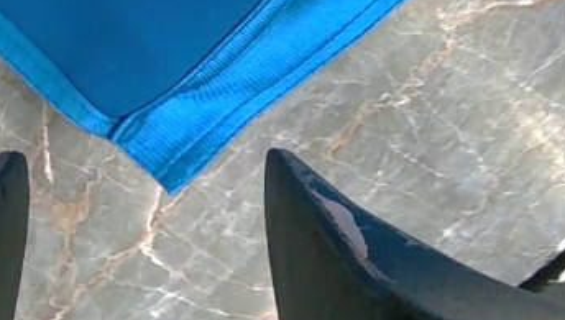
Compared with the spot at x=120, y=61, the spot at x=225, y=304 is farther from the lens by 5.2 cm.
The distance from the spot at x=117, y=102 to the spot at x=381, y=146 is 8.6 cm.
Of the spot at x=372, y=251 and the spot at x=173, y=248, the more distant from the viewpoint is the spot at x=173, y=248.
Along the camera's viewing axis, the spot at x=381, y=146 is 23.4 cm out.
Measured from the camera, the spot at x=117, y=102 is 19.8 cm away.
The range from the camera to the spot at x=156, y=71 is 19.8 cm.
